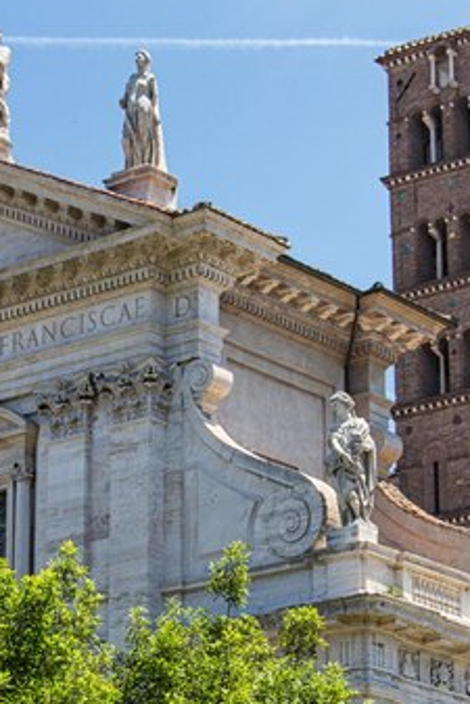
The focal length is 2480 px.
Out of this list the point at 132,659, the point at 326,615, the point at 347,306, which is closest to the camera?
the point at 132,659

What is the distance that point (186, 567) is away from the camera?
40660 millimetres

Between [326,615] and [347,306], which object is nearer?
[326,615]

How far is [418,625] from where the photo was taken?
38.5 metres

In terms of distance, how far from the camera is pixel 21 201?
44300 mm

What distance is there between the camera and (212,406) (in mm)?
41654

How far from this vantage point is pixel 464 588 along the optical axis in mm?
40484

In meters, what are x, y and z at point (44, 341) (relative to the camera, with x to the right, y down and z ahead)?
(-3.34, -0.18, 43.67)

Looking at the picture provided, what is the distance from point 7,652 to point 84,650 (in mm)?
4429

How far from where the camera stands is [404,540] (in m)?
45.7

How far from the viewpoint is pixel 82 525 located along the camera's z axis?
4191 cm

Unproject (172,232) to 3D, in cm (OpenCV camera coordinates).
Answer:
(-105, -199, 4165)

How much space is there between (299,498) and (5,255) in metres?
8.51

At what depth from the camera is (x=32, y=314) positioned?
44.0m

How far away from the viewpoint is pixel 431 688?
129 ft

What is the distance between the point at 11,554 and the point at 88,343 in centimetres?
391

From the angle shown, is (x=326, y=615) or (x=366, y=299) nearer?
(x=326, y=615)

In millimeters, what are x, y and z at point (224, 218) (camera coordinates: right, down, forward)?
(-175, -2231, 41637)

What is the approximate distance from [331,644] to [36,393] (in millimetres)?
8275

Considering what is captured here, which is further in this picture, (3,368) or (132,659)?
(3,368)

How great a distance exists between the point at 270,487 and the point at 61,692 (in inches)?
527

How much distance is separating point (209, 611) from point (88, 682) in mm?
11893

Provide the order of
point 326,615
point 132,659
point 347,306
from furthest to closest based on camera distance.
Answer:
point 347,306, point 326,615, point 132,659
